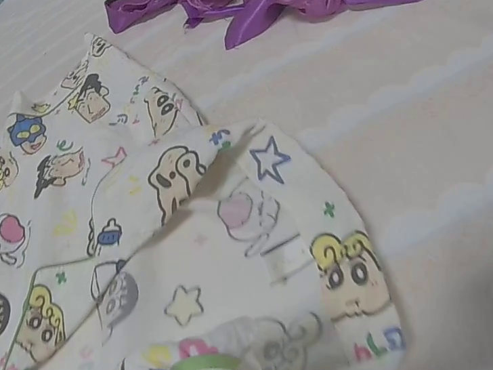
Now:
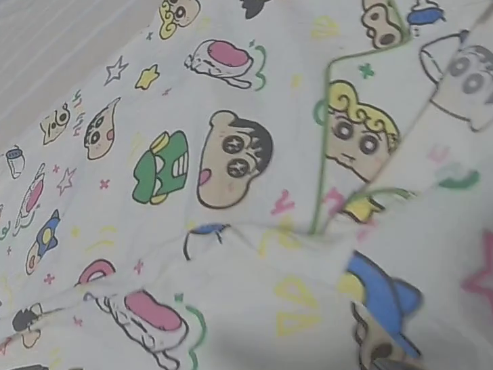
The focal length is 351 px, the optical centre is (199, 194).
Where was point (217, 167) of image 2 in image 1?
out of view
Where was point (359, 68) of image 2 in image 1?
[56, 275]
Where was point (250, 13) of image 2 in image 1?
[37, 192]
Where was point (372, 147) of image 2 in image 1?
[48, 338]
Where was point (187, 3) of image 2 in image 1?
[10, 166]
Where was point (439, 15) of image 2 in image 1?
[117, 238]
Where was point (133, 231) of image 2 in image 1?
out of view
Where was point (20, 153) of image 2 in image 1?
out of view
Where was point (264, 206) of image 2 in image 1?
out of view
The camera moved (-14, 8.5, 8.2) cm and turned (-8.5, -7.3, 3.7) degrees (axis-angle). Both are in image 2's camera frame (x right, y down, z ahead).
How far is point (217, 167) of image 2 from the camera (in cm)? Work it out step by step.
Same point in image 1: out of view, so can't triangulate
Depth: about 18.2 cm
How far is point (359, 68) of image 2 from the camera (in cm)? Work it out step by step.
Same point in image 1: (56, 275)
Lens distortion: too large to triangulate
Depth: about 15.6 cm
